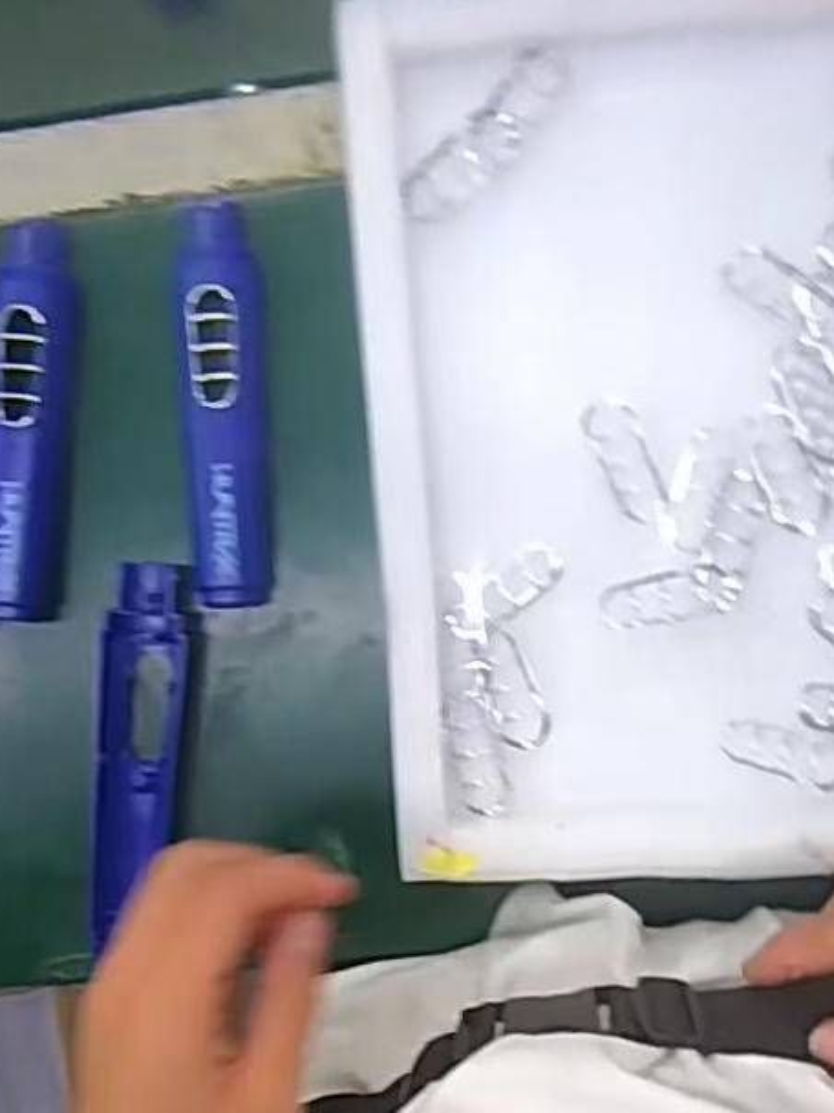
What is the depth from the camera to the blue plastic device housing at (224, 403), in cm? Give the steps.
Opposite edges: (213, 201), (237, 607)
True size parallel to the image plane ≈ 17.5 cm
Size in the image = √((237 − 213)² + (607 − 201)²) = 407 px
Focal length ≈ 1040 px
Depth = focal length × true size ÷ size in the image = 1040 × 17.5 ÷ 407 = 44.7 cm
